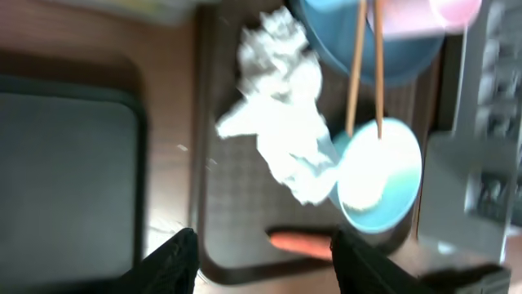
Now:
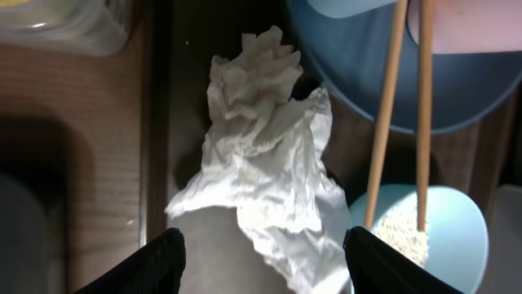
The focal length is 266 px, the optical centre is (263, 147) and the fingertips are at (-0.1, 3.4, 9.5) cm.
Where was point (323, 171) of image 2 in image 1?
[317, 111]
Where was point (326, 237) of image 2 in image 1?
[320, 152]
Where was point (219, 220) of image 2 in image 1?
[244, 147]
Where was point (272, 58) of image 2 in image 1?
[285, 28]
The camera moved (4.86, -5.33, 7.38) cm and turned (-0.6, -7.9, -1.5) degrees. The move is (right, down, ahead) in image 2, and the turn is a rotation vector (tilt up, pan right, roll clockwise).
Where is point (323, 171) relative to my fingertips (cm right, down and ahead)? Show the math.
In image 1: (317, 111)
Lens distortion: small
Without the rotation = (317, 111) rotated by (0.6, 7.9, 1.5) degrees = (358, 109)
Parallax in y = 109 - 171 = -62 px
Pixels from centre = 109 - 147 = -38 px
Depth = (focal length * move down - pixels from centre * move ahead) / parallax = (266 * (-5.33) - (-38) * 7.38) / (-62) = (-1417.78 - (-280.44)) / (-62) = -1137.34 / (-62) = 18.3 cm
Right of the camera = (x - centre x) * depth / focal length = (323 - 263) * 18.3 / 266 = 4.1 cm
Down from the camera = (y - centre y) * depth / focal length = (171 - 147) * 18.3 / 266 = 1.7 cm
From the fingertips = (right, down, depth) - fingertips = (4.1, 1.7, 18.3) - (-0.1, 3.4, 9.5) = (4.2, -1.7, 8.8) cm
Would the fingertips close on that exact spot? no
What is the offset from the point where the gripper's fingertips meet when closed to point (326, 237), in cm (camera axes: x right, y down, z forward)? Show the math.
In image 1: (320, 152)
Lens distortion: small
Without the rotation = (320, 152) rotated by (0.6, 7.9, 1.5) degrees = (360, 151)
Parallax in y = 151 - 237 = -86 px
Pixels from centre = 151 - 147 = 4 px
Depth = (focal length * move down - pixels from centre * move ahead) / parallax = (266 * (-5.33) - 4 * 7.38) / (-86) = (-1417.78 - 29.52) / (-86) = -1447.3 / (-86) = 16.8 cm
Right of the camera = (x - centre x) * depth / focal length = (326 - 263) * 16.8 / 266 = 4.0 cm
Down from the camera = (y - centre y) * depth / focal length = (237 - 147) * 16.8 / 266 = 5.7 cm
From the fingertips = (right, down, depth) - fingertips = (4.0, 5.7, 16.8) - (-0.1, 3.4, 9.5) = (4.1, 2.3, 7.3) cm
Would the fingertips close on that exact spot? no
